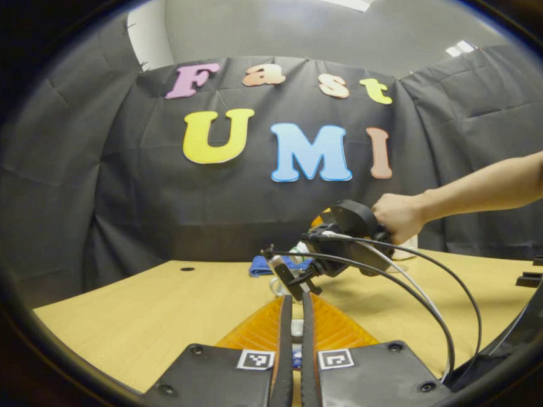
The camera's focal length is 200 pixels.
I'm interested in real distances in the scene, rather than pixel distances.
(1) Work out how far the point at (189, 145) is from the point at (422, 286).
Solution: 43.0 inches
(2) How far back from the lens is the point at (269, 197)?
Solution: 33.9 inches
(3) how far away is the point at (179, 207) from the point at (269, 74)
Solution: 39.8 inches
